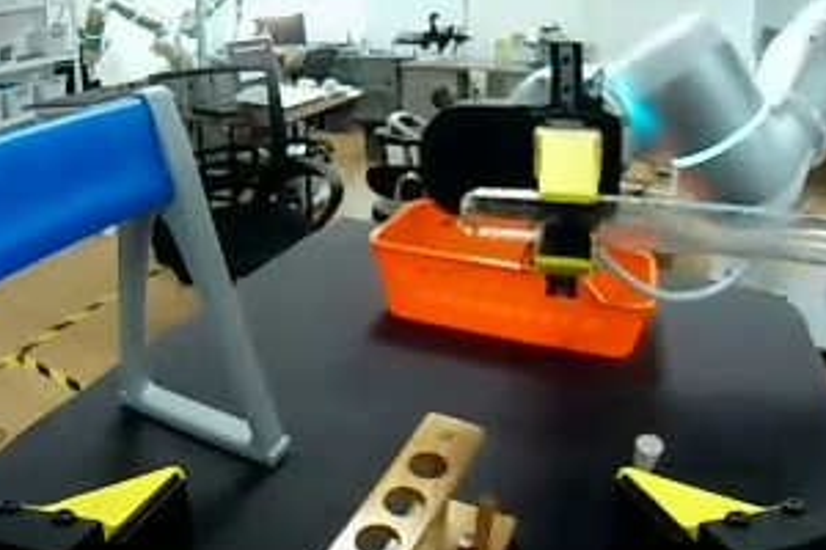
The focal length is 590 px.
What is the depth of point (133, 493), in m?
0.09
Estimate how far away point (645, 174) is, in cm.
384.9
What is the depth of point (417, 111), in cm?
411.2
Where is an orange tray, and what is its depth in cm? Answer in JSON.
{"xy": [444, 276], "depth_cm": 58.1}
